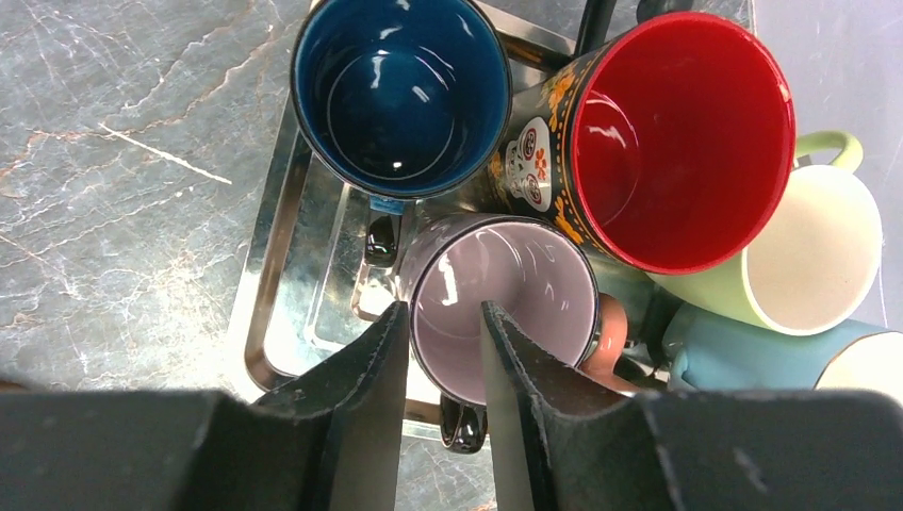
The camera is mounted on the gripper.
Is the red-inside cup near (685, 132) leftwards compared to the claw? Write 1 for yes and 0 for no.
0
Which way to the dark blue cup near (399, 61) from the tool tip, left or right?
Compared with the jaws, the dark blue cup near (399, 61) is off to the left.
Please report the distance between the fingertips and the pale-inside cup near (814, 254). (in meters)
From the fingertips, the distance to the pale-inside cup near (814, 254) comes to 0.217 meters.
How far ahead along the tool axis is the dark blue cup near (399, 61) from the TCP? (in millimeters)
Depth-wise, along the approach, the dark blue cup near (399, 61) lies in front of the fingers by 164 millimeters.
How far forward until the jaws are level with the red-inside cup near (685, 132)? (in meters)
Depth-wise, along the approach, the red-inside cup near (685, 132) lies in front of the fingers by 0.124 meters.
